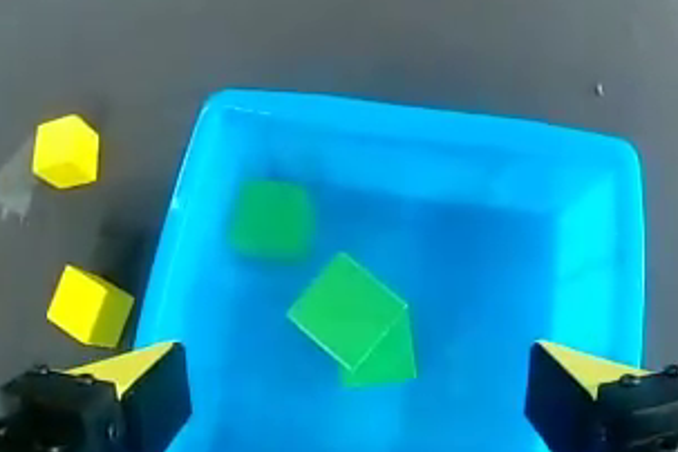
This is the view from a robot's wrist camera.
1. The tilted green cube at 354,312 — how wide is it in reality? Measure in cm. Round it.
3cm
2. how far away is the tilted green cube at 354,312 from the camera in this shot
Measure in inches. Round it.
6in
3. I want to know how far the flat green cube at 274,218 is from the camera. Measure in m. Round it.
0.21m
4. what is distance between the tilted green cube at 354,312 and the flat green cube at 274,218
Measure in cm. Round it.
7cm
